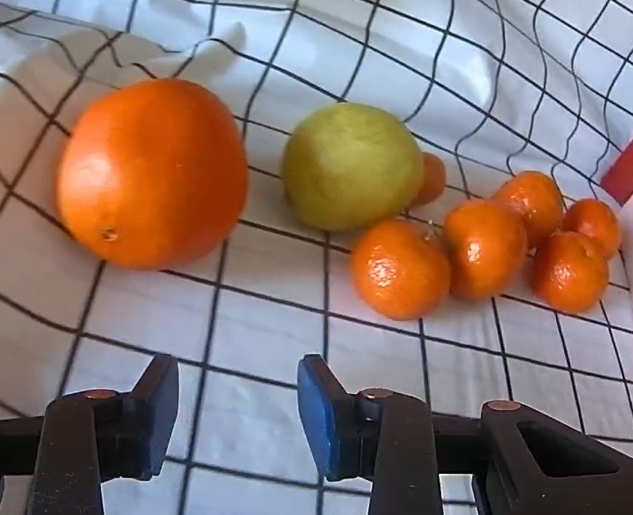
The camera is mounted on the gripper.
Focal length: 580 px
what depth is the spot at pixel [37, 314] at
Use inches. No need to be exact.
Roughly 8 in.
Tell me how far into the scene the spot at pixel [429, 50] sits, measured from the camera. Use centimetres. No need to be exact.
I'd estimate 35 cm.
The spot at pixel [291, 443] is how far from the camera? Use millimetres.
The spot at pixel [291, 443] sits about 206 mm away.
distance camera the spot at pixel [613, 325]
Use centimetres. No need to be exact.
Its depth is about 33 cm.
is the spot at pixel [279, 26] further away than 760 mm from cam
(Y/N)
N
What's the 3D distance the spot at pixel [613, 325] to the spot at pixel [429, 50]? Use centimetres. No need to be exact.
That's roughly 21 cm.
